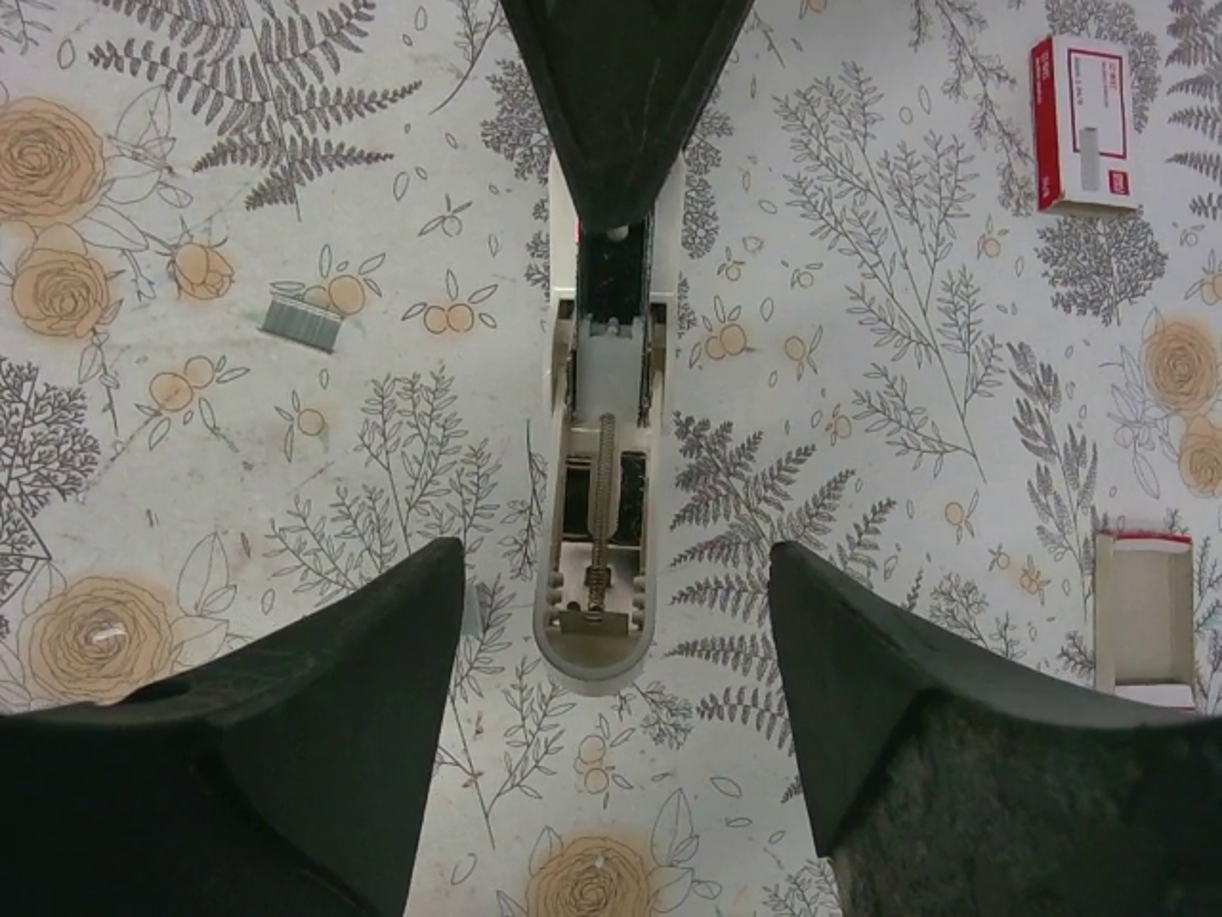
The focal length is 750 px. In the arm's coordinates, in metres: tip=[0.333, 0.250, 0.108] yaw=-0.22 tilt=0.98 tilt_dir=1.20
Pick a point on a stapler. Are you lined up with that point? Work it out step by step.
Stapler: at (625, 71)
Going straight down, the gripper lands at: (614, 560)
Error right in the picture ≈ -0.006 m
Error up in the picture ≈ 0.079 m
Picture right, in the arm's axes = (cos(yaw), sin(yaw)) = (cos(-0.22), sin(-0.22)) = (0.976, -0.218)
Picture up, in the arm's axes = (-sin(yaw), cos(yaw)) = (0.218, 0.976)
Move = error right * picture right + error up * picture up = -0.006 * (0.976, -0.218) + 0.079 * (0.218, 0.976) = (0.011, 0.078) m
New position = tip + move = (0.333, 0.250) + (0.011, 0.078) = (0.344, 0.328) m
Distance to move = sqrt(0.011^2 + 0.078^2) = 0.079 m
Lined up (within 0.02 m)? 0.079 >= 0.02, so no
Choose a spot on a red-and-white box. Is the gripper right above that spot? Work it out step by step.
Red-and-white box: at (1079, 75)
Going straight down, the gripper lands at: (614, 560)
Error right in the picture ≈ 0.208 m
Error up in the picture ≈ 0.187 m
Picture right, in the arm's axes = (cos(yaw), sin(yaw)) = (cos(-0.22), sin(-0.22)) = (0.976, -0.218)
Picture up, in the arm's axes = (-sin(yaw), cos(yaw)) = (0.218, 0.976)
Move = error right * picture right + error up * picture up = 0.208 * (0.976, -0.218) + 0.187 * (0.218, 0.976) = (0.244, 0.137) m
New position = tip + move = (0.333, 0.250) + (0.244, 0.137) = (0.577, 0.387) m
Distance to move = sqrt(0.244^2 + 0.137^2) = 0.280 m
Lined up (within 0.02 m)? 0.280 >= 0.02, so no
